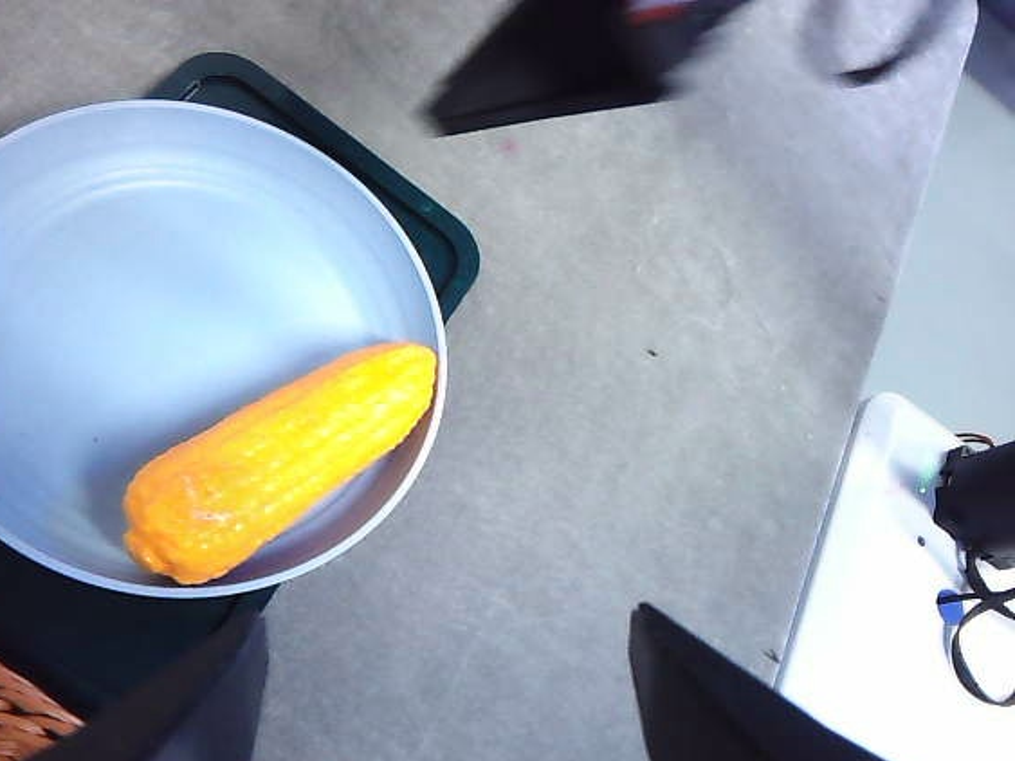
Give me a length estimate for the corn @ (280, 462). Round it. 13 cm
How far away does the white box @ (889, 577) sit from the point where this was shot? Round it. 45 cm
Check whether the corn @ (280, 462) measures more than 3 cm from side to side. yes
